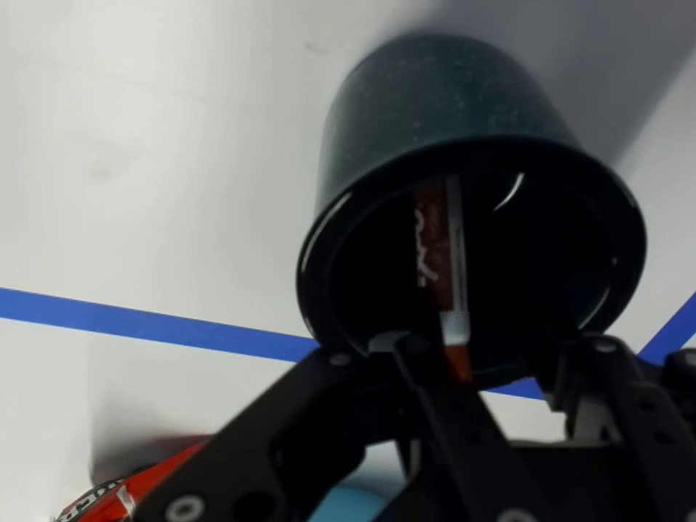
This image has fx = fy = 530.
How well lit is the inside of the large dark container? Very dark and shadowed
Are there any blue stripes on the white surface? Yes, blue stripes are visible on the white surface.
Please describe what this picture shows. A black gripper is positioned at the opening of a dark cup that has a marker inside it, with a red object partly visible at the lower left.
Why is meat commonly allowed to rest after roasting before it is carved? Resting helps the meat retain its juices when it is carved.
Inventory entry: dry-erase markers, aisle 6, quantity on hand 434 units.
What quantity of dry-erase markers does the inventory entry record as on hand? 434 units
As seen in the photo, which lies farther from the camera: the spot at (398,70) or the cup at (446,94)? The spot at (398,70).
